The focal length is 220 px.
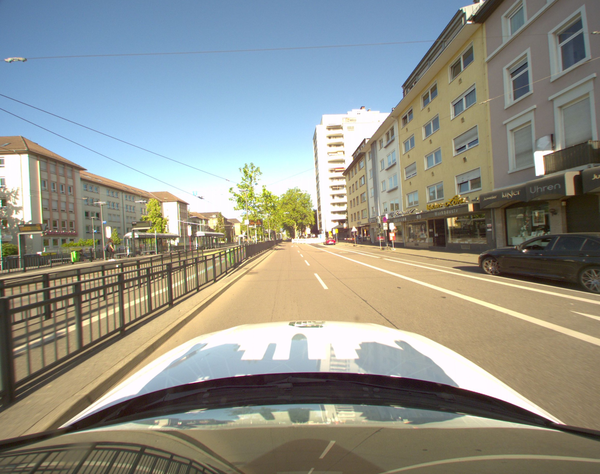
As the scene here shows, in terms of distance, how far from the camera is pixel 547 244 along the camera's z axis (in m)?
6.41

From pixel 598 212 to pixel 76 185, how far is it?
66.1 meters

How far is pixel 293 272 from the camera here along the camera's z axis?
10.3 meters

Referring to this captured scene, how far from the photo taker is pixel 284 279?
8.37 m

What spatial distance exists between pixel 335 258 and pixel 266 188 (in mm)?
9089

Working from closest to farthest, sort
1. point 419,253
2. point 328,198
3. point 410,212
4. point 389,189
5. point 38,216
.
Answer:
point 419,253
point 410,212
point 389,189
point 38,216
point 328,198

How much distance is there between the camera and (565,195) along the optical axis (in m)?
9.04

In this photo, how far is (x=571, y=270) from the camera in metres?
5.81

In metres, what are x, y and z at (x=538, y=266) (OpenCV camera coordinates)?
(6.86, 0.89, 6.57)

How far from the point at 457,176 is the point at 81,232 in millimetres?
61232

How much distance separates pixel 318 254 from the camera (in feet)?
68.7

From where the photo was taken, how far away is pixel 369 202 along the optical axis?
34.7m

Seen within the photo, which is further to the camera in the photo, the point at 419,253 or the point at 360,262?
the point at 419,253

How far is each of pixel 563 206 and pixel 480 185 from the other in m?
5.05

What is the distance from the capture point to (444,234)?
791 inches

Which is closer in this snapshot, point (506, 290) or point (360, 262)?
point (506, 290)

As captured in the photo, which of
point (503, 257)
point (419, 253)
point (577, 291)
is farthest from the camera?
point (419, 253)

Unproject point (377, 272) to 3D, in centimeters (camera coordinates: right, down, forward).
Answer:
(308, 154, 946)

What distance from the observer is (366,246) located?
1222 inches

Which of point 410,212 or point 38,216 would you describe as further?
point 38,216

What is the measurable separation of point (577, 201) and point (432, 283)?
30.4ft

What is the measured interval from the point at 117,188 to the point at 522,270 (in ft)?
262

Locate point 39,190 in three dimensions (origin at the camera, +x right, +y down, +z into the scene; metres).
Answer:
(-43.33, -7.34, 36.70)
